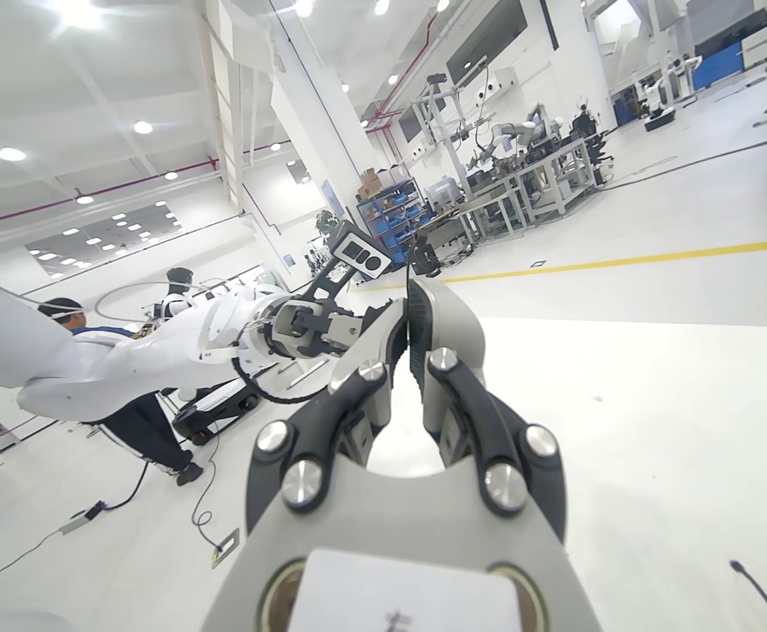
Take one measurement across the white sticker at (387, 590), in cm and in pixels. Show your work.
True size ≈ 3.5 cm
Edges: (299, 590), (515, 590)
Size in pixels = 515 - 299 = 216 px
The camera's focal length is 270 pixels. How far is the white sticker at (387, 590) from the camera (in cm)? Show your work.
Distance = focal length × true size / size in pixels = 270 × 3.5 / 216 = 4.4 cm
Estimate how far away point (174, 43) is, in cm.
376.4
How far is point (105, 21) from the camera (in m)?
3.083
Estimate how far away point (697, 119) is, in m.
4.295
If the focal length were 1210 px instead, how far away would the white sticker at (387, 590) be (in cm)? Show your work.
Distance = focal length × true size / size in pixels = 1210 × 3.5 / 216 = 19.6 cm
